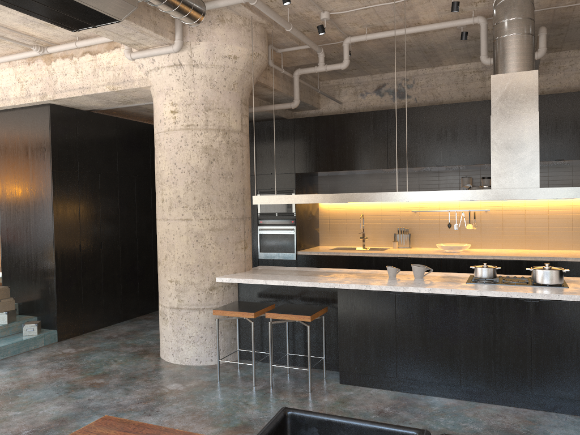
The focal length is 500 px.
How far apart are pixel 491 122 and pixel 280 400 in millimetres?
3024

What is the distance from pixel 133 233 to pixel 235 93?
3254 millimetres

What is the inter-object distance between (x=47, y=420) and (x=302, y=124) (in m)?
5.25

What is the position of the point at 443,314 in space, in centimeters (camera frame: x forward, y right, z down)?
(430, 131, 83)

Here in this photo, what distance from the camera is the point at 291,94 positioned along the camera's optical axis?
756cm

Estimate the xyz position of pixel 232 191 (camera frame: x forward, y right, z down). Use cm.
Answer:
(545, -62, -29)

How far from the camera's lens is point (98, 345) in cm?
618

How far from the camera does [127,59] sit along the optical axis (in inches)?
220

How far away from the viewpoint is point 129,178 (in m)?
7.60

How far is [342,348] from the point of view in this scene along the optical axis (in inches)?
184

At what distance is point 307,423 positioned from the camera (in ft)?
7.59

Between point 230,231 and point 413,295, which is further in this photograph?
point 230,231

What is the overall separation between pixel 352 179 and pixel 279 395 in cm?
473

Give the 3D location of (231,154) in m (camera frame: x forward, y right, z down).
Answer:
(5.44, -0.63, -0.68)

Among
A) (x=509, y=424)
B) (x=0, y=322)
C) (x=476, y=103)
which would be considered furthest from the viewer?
(x=476, y=103)

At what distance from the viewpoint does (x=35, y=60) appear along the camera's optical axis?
243 inches

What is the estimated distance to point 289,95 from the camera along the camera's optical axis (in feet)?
24.7

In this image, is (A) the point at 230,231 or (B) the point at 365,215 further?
(B) the point at 365,215

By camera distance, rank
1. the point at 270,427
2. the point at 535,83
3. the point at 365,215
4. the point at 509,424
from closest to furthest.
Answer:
1. the point at 270,427
2. the point at 509,424
3. the point at 535,83
4. the point at 365,215

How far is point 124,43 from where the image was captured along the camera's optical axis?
498 cm

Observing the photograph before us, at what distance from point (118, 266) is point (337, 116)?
392 centimetres

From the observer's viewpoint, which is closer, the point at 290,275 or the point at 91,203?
the point at 290,275

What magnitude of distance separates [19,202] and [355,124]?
4729 millimetres
